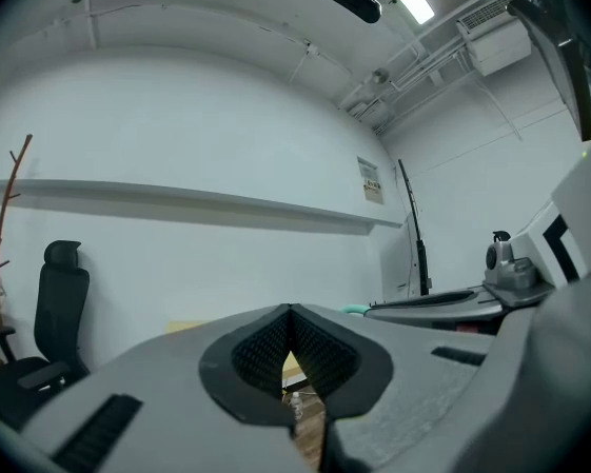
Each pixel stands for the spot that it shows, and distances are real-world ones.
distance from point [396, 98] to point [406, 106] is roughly 0.23m
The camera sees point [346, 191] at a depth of 1.42m.
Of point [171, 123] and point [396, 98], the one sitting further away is point [396, 98].
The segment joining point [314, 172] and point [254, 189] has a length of 0.56m.
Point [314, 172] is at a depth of 1.25m.
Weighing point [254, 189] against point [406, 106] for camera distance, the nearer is point [254, 189].
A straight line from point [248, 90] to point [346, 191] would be 1.29m long.
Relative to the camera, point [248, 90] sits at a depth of 1.04m.
